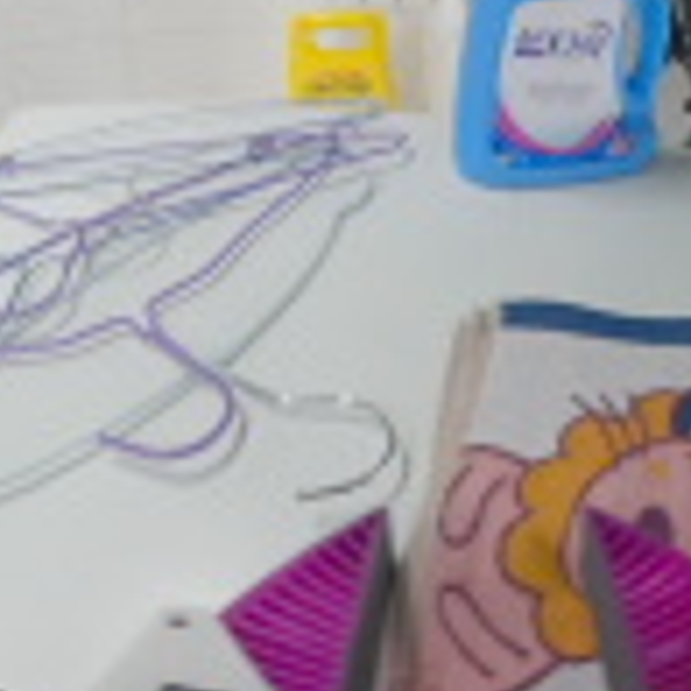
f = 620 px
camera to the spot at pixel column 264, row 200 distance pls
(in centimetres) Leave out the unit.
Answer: 40
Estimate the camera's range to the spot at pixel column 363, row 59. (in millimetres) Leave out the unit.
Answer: 1308
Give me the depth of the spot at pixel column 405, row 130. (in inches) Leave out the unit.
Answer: 18
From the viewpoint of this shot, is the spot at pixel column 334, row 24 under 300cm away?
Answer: Yes.
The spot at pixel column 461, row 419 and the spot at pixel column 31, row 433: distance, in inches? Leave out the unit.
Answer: 8
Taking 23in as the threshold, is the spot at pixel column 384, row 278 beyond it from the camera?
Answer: No.
